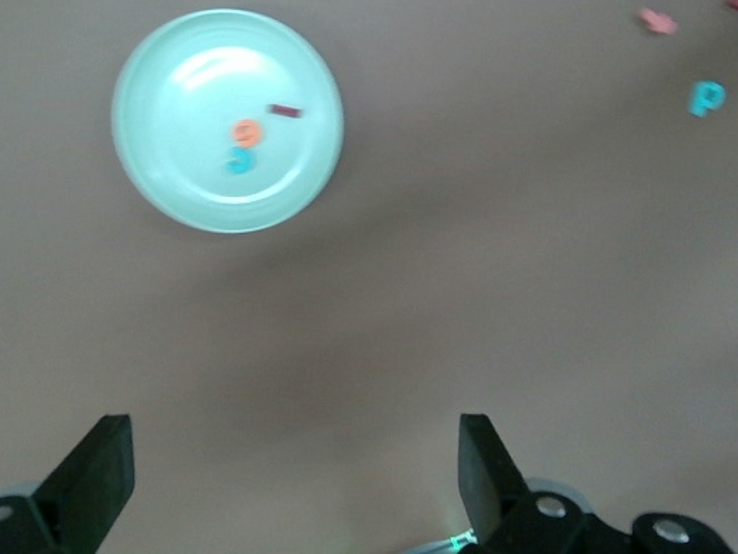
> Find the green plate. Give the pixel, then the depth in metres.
x=179, y=156, 0.51 m
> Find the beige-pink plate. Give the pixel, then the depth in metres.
Beige-pink plate not found
